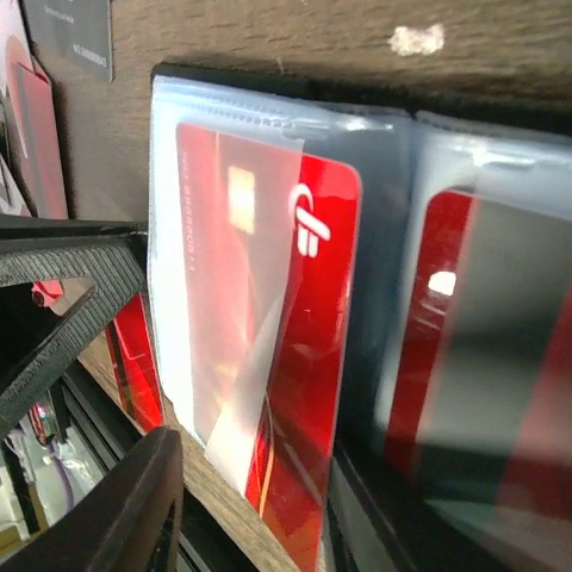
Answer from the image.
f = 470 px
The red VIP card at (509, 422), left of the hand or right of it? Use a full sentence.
From the hand's current position, the red VIP card at (509, 422) is to the right.
